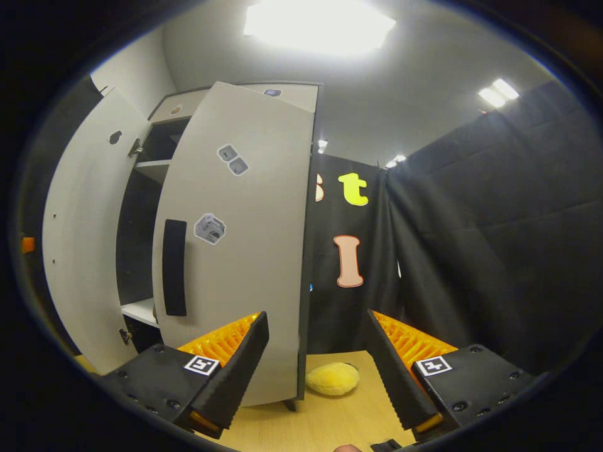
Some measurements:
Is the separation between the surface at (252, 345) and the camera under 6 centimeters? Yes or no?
No.

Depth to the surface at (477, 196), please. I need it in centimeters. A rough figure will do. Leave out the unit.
58

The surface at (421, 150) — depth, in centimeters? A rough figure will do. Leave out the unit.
96

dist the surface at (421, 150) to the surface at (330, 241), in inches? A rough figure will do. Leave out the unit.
33

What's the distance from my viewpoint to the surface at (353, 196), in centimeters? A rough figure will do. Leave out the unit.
125

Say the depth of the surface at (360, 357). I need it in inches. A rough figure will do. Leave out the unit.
32

